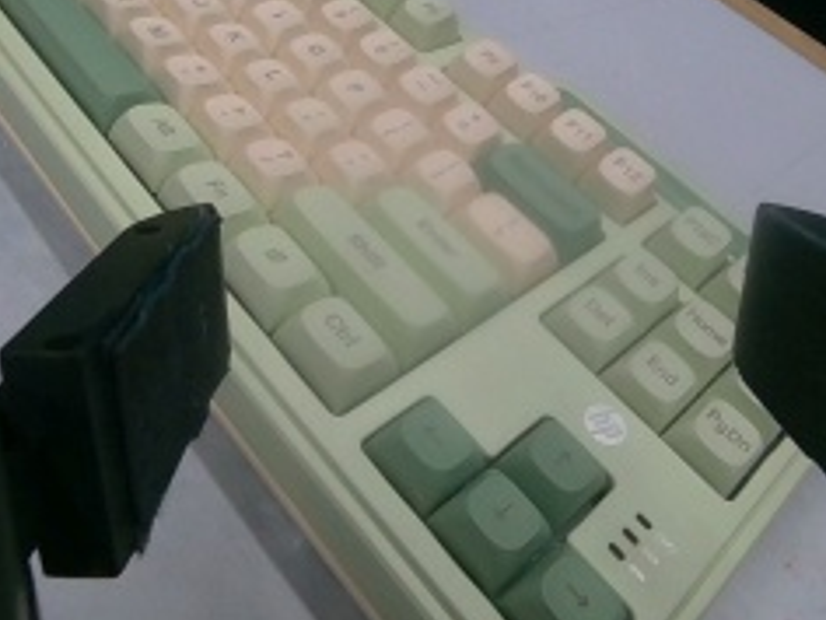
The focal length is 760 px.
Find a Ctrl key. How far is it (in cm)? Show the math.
Pixel: (334, 345)
Edges: (303, 308), (370, 394)
Apparent size = sqrt((370 - 303)^2 + (394 - 308)^2) = 109 px
True size ≈ 2.3 cm
Depth = focal length * true size / apparent size = 760 * 2.3 / 109 = 16.0 cm
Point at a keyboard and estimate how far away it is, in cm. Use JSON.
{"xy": [523, 457], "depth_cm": 15.2}
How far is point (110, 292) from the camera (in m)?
0.075
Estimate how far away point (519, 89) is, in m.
0.230
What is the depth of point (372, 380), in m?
0.157
